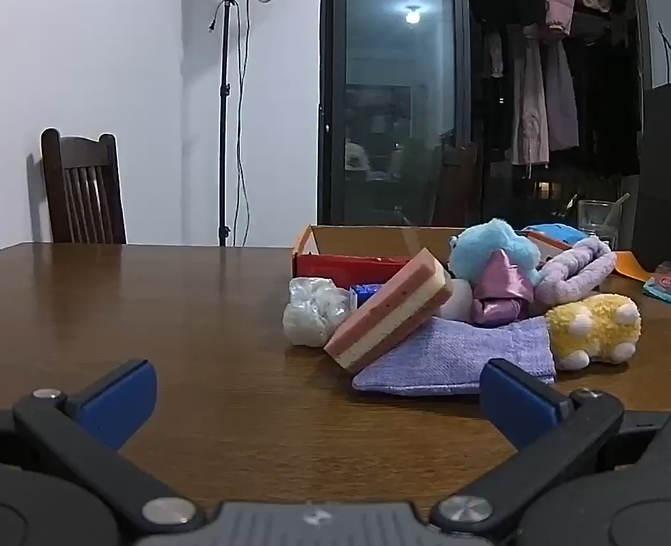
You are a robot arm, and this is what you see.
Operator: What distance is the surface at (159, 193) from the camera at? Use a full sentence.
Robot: The z-distance from the camera to the surface at (159, 193) is 1788 millimeters.
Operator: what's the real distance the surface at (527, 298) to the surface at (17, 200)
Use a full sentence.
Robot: Taking depth into account, the surface at (527, 298) and the surface at (17, 200) are 931 millimeters apart.
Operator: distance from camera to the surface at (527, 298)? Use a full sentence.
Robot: Seen from the camera, the surface at (527, 298) lies at a depth of 379 millimeters.
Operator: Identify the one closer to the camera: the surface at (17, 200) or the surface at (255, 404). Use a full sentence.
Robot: From the camera's viewpoint, the closer of the surface at (17, 200) and the surface at (255, 404) is the surface at (255, 404).
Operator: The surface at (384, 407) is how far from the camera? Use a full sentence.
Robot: The distance between the lens and the surface at (384, 407) is 329 millimeters.
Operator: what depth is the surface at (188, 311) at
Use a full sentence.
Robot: In this image, the depth of the surface at (188, 311) is roughly 521 millimeters.
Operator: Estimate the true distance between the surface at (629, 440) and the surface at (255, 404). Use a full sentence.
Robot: The real-world distance between the surface at (629, 440) and the surface at (255, 404) is approximately 275 millimeters.
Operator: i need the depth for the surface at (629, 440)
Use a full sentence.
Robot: In camera coordinates, the surface at (629, 440) has a depth of 85 millimeters.
